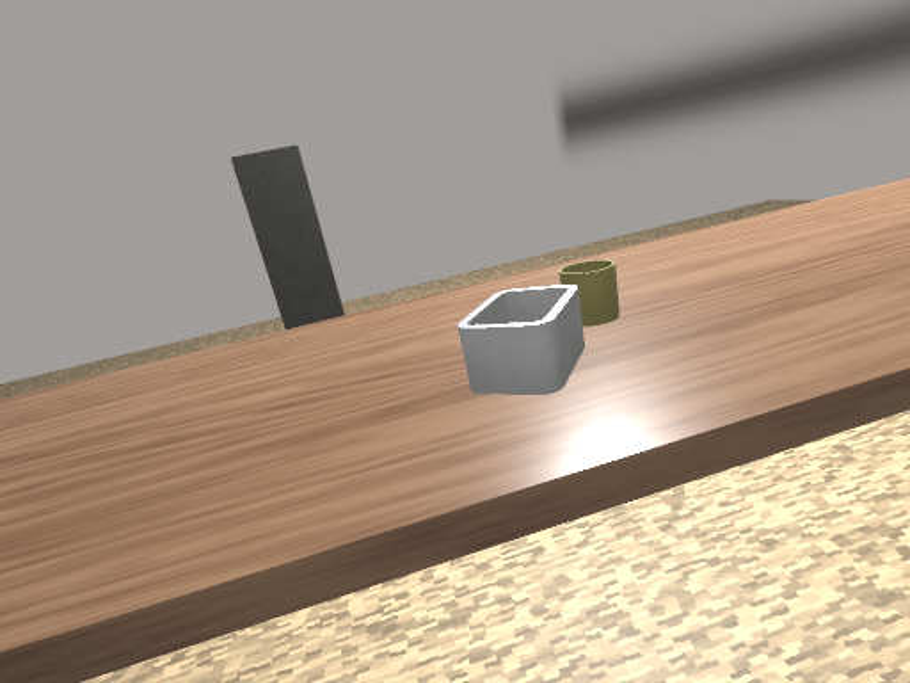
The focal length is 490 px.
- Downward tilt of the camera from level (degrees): 18
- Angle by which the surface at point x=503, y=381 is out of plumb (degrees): 0
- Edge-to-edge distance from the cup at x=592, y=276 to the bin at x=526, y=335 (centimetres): 4
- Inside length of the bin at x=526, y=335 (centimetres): 9
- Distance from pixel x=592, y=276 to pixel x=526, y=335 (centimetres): 15
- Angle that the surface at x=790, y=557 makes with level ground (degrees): 0
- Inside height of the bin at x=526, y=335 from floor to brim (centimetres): 5
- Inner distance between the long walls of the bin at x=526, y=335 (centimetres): 6
